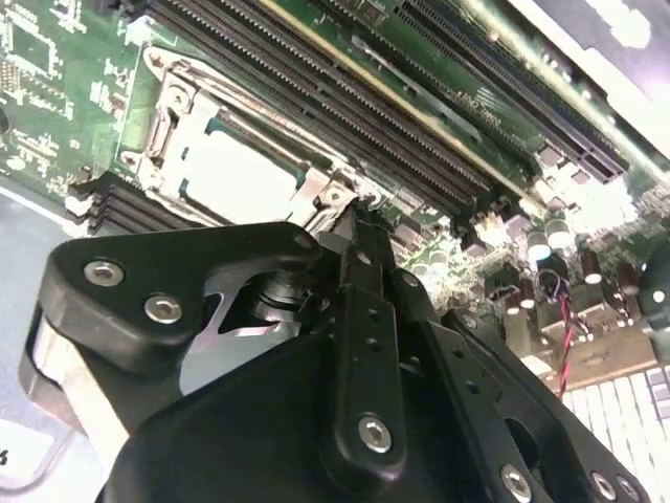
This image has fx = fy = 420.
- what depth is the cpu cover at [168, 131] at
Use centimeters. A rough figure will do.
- 16 centimeters.
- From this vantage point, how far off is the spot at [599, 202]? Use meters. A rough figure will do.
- Somewhere near 0.15 meters.
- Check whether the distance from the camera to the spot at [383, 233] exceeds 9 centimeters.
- yes
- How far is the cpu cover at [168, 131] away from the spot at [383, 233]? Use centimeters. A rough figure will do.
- Approximately 9 centimeters.
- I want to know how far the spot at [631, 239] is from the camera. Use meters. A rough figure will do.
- Its depth is about 0.16 meters.
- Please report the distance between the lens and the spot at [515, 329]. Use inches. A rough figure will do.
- The camera is 8 inches from the spot at [515, 329].
